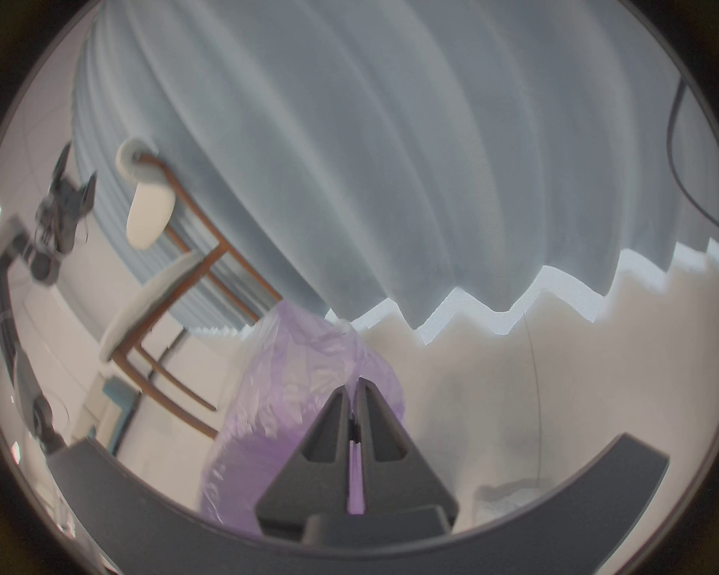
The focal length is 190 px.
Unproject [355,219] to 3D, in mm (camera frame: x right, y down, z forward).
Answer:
(-4, -97, 267)

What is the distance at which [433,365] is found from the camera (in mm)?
345

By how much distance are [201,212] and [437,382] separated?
0.66 meters

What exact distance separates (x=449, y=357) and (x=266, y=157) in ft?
1.70

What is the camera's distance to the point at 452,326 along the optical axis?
382 mm

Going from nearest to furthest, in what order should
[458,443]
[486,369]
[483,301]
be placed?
[458,443]
[486,369]
[483,301]

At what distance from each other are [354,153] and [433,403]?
0.41m

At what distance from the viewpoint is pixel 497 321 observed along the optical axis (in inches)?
12.96

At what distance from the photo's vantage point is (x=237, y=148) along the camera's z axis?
0.28 m

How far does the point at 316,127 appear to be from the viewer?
0.20 m

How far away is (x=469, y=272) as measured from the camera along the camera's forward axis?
327 millimetres

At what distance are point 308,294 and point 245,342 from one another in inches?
22.45

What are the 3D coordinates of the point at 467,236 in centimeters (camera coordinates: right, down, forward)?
(16.8, -7.9, 27.1)

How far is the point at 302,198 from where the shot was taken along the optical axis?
1.189 feet

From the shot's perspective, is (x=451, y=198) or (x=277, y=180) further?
(x=277, y=180)

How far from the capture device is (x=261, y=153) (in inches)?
11.86

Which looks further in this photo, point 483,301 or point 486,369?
point 483,301

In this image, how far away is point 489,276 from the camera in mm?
276

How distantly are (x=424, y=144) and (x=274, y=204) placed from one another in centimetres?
29.2

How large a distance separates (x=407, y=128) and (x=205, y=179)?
47.5 cm

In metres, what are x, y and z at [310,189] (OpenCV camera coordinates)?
(-0.096, -0.197, 0.358)

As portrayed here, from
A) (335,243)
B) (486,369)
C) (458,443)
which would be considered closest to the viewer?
(458,443)
